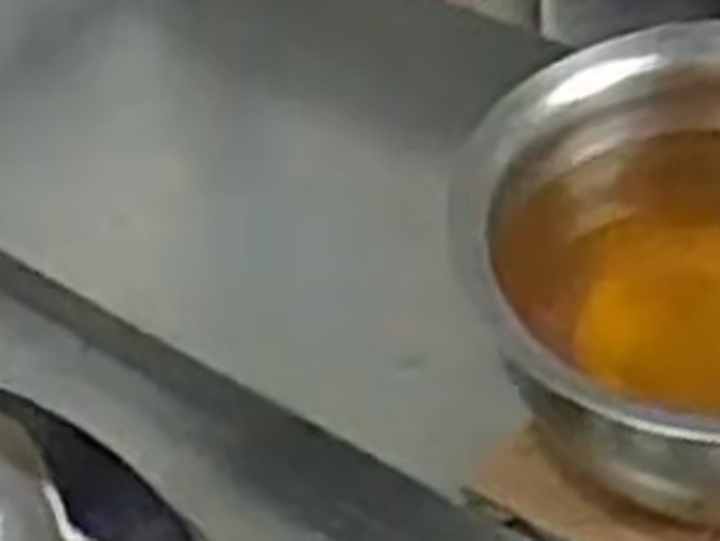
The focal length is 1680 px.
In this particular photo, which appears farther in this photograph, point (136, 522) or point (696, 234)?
point (696, 234)

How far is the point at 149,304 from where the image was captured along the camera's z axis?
3.361ft

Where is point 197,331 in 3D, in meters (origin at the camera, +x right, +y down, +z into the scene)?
(-0.099, 0.037, 1.019)

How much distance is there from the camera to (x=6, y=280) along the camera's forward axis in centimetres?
110.6

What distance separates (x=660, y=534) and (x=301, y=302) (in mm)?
268

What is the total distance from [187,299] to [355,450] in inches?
5.48

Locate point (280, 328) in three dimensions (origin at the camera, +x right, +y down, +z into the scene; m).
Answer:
(-0.048, 0.035, 1.011)

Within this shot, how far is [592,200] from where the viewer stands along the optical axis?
979mm

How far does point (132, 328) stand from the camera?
102.3cm

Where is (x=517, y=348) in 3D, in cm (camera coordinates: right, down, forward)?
(7.5, 3.7, 79.6)

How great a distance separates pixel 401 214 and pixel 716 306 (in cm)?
30.2

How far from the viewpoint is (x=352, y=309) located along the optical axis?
1.015 metres

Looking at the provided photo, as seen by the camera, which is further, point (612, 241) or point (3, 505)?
point (612, 241)

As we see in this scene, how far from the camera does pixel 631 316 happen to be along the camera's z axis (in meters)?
0.941

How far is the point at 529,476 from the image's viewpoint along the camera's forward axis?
2.953 feet

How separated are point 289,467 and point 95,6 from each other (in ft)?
1.434

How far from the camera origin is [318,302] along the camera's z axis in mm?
1018

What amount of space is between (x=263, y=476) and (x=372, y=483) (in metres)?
0.065

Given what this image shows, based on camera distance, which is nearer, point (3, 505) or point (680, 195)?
point (3, 505)

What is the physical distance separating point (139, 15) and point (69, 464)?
58.8 cm

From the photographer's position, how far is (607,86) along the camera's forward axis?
0.936 metres
